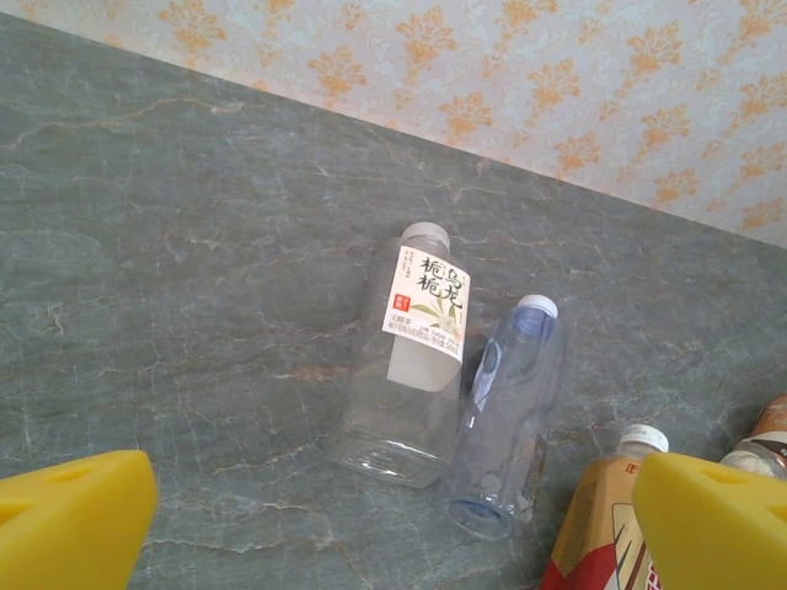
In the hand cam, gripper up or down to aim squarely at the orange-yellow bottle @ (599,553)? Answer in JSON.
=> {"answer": "down"}
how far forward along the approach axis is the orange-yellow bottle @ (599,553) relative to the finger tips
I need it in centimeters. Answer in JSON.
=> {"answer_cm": 10.2}
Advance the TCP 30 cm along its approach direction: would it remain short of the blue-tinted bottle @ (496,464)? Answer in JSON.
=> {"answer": false}
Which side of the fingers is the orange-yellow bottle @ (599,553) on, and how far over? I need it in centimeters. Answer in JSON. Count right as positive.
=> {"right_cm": 11.0}
